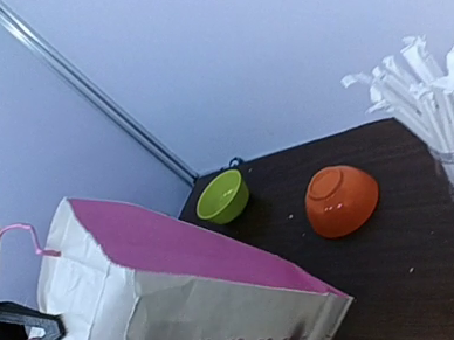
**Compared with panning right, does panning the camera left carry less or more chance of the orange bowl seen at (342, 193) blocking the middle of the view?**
Less.

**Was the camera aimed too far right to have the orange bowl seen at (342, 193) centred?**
No.

